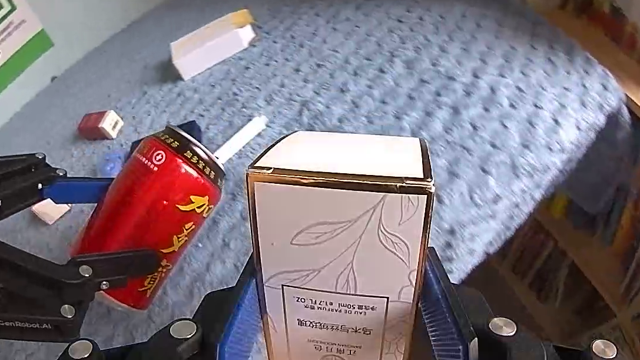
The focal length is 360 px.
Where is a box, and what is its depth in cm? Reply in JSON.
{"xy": [341, 281], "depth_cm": 9.8}
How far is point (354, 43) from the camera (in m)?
0.410
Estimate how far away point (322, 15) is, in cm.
46.3
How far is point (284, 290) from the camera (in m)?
0.102
